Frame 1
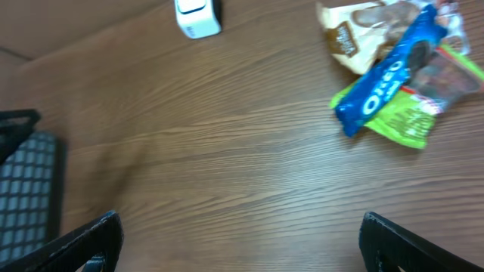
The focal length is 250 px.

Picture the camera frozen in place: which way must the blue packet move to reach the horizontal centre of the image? Left
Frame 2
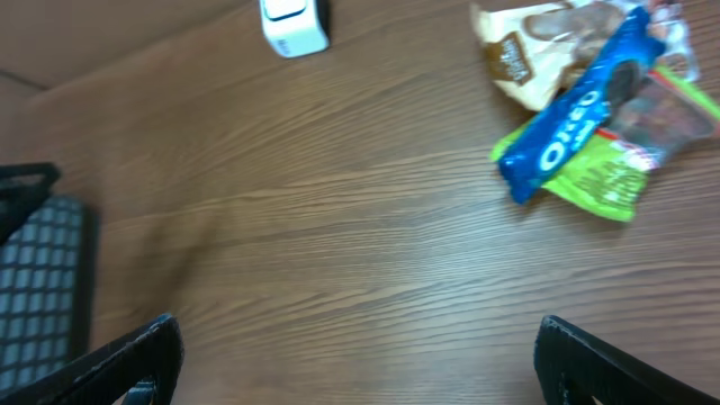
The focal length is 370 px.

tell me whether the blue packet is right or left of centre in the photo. Right
